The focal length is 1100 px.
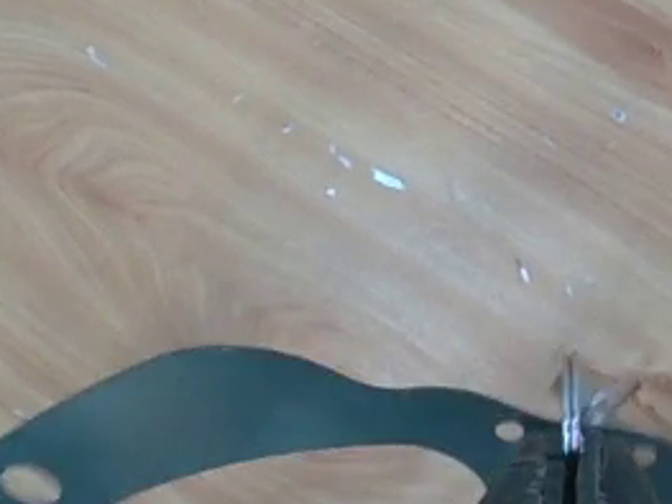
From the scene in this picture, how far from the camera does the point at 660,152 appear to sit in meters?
0.232

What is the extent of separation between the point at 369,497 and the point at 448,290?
4.9 cm

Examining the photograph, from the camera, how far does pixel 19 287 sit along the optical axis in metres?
0.282

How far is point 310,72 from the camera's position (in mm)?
263

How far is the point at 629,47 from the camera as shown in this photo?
237mm

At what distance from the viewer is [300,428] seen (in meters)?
0.253

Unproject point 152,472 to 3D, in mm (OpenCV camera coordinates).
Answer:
(-41, 51, 264)

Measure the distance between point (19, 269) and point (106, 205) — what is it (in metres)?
0.027

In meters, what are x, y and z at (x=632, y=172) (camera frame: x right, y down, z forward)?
(0.065, -0.017, 0.233)

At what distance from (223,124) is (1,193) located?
0.192ft

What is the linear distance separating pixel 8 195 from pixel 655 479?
0.168 meters

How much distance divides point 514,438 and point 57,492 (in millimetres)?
110

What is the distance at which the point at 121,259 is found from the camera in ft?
0.897

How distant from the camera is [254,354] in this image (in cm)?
25.9

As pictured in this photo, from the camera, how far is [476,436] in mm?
238

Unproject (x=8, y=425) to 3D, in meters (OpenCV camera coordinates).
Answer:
(-0.075, 0.042, 0.279)

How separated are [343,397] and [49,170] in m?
0.092

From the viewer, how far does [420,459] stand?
0.242 m
